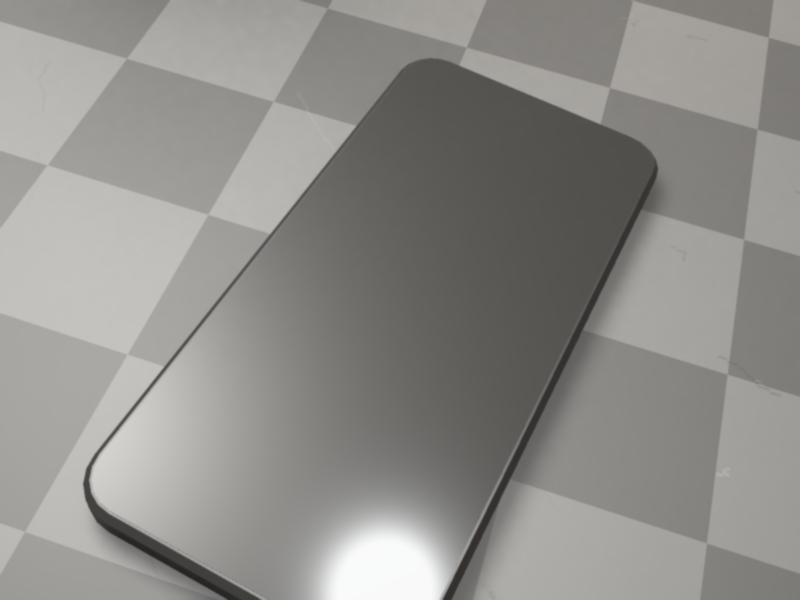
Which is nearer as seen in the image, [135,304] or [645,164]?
[135,304]

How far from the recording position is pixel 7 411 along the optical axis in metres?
0.21

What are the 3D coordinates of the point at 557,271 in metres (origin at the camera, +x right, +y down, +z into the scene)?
(0.038, -0.007, 0.233)

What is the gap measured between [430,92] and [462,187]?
35 millimetres

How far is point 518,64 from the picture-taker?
288 millimetres

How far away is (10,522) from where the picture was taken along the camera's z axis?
0.19 metres

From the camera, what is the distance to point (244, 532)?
0.615 ft

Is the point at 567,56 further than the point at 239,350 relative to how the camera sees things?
Yes

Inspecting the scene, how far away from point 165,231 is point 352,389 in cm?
6.8

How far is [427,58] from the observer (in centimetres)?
27.3

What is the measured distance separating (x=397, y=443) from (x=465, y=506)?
0.064 feet

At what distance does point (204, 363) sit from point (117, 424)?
2.3cm

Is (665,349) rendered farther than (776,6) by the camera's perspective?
No

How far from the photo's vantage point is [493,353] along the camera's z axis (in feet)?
0.71

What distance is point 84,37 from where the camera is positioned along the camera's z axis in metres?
0.28

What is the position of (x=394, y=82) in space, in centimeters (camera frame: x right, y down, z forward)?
(-0.2, -6.0, 26.6)

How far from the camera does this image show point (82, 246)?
0.766 ft
